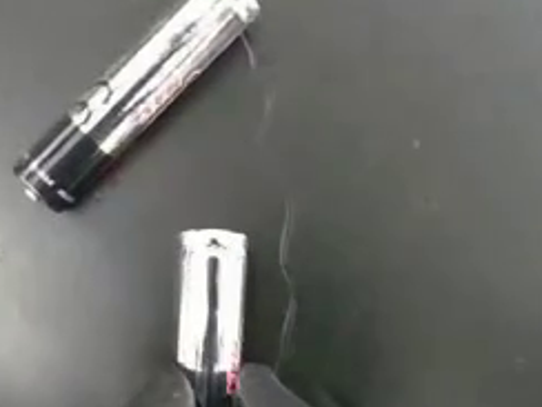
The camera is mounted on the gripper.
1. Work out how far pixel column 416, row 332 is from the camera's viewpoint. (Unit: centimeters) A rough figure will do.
11
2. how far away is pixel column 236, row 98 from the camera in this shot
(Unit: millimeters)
114
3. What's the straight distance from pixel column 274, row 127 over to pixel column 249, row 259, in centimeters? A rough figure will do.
2
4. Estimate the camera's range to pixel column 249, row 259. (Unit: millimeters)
112
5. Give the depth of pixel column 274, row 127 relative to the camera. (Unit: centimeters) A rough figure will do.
11
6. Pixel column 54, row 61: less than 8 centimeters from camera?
No
